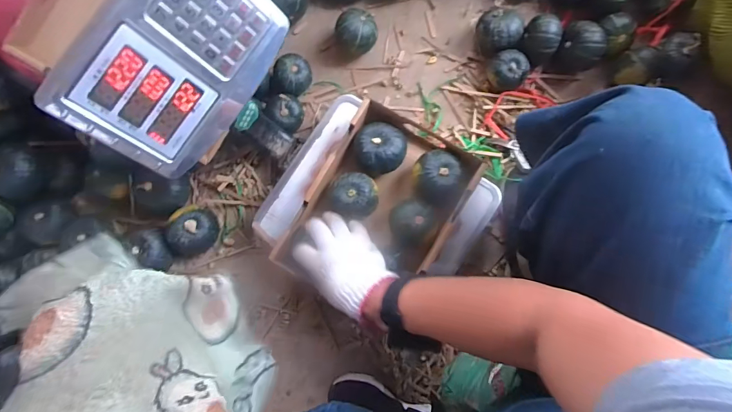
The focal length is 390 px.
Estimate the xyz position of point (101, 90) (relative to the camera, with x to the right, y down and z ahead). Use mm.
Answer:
(-277, -121, 410)

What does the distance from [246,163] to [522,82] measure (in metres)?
0.56

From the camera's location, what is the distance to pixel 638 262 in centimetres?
32.3

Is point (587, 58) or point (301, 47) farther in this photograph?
point (301, 47)

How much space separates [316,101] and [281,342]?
0.47 m

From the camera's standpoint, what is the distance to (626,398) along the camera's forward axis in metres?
0.22

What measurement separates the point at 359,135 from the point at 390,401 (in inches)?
17.51

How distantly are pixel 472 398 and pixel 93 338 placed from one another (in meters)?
0.46

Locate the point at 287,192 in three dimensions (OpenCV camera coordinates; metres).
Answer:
(-0.135, -0.024, 0.674)

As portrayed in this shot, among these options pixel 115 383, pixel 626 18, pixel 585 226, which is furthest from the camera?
pixel 626 18

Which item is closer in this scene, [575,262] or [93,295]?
[93,295]

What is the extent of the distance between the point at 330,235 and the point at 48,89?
342mm

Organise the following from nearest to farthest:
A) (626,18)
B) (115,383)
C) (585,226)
(115,383)
(585,226)
(626,18)

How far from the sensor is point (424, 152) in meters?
0.64

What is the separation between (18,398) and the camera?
26.3cm

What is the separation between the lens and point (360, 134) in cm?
63.8

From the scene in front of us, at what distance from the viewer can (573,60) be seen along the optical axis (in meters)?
0.72

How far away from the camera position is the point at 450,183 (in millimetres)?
599

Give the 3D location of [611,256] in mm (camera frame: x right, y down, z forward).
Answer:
(209, 43, 333)

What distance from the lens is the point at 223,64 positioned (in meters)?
0.46

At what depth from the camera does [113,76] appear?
1.352 ft

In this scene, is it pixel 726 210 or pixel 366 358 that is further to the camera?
pixel 366 358

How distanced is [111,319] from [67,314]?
0.096ft
